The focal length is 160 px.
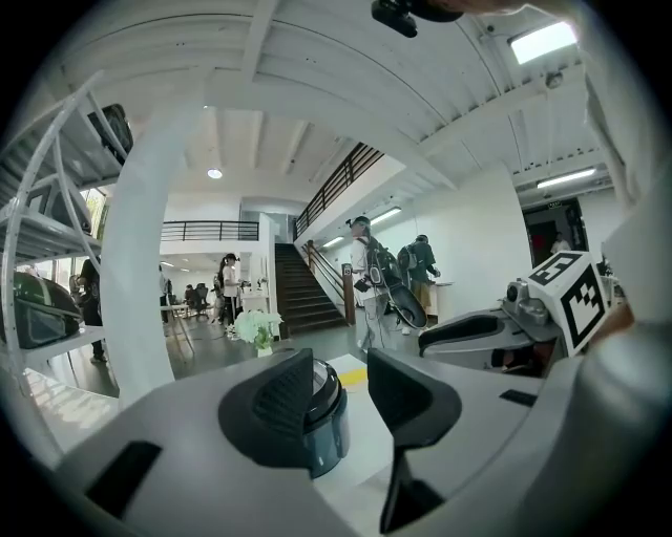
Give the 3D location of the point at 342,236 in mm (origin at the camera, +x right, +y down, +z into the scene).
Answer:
(117, -1061, 4762)

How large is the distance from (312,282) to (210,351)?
9.393ft

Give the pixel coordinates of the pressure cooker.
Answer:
(327, 422)

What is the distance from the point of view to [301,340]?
8.037 ft

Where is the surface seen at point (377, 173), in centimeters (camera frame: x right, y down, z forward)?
(61.6, -157.2, 227.7)

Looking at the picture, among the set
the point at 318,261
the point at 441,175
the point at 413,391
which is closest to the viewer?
the point at 413,391

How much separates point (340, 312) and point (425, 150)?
3.257 meters

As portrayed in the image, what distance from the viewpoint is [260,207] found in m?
6.505

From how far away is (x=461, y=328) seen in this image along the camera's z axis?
154mm

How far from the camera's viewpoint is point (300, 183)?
6.711 m

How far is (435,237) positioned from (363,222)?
1.920 m

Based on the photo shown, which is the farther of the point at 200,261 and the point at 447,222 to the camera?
the point at 200,261

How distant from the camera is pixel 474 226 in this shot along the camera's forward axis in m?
2.152

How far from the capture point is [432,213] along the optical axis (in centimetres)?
280.6

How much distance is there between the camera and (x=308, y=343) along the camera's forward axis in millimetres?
2328

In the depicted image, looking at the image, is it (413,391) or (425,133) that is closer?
(413,391)

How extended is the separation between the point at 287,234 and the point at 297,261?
228.9 cm

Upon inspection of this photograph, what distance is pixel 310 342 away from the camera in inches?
93.18
